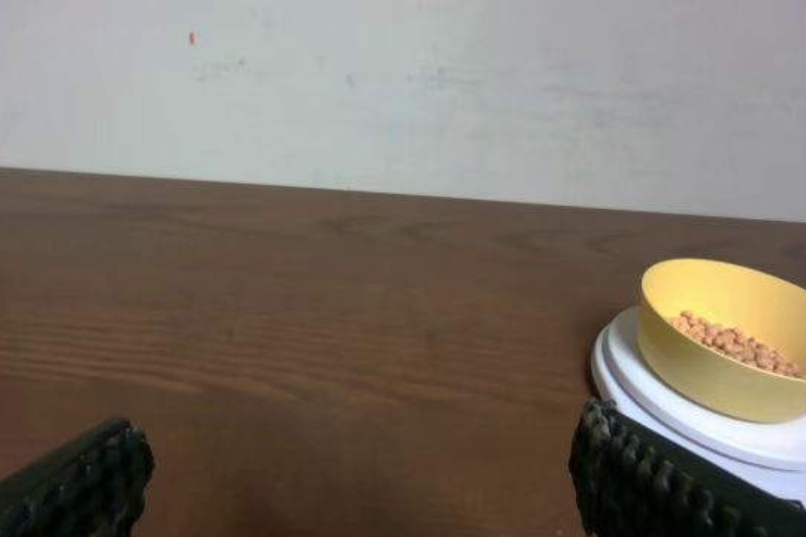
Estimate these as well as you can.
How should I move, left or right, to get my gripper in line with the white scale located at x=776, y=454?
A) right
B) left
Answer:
A)
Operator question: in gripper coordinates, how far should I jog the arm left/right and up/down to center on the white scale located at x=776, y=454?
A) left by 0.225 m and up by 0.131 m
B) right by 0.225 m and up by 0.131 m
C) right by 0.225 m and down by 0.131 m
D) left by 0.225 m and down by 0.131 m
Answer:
C)
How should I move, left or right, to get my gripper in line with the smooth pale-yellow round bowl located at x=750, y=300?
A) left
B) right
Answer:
B)
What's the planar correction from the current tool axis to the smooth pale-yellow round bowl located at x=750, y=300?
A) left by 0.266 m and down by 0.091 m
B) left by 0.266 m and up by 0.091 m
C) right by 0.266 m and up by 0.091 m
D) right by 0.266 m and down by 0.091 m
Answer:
D)
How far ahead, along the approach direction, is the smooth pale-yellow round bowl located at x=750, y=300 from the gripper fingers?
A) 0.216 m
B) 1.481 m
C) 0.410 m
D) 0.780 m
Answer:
A)
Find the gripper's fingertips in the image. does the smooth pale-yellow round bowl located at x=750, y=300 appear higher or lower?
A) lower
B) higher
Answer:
B)
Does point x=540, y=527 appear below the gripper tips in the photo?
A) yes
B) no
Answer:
A)
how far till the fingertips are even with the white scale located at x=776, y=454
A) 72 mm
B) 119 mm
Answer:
B)
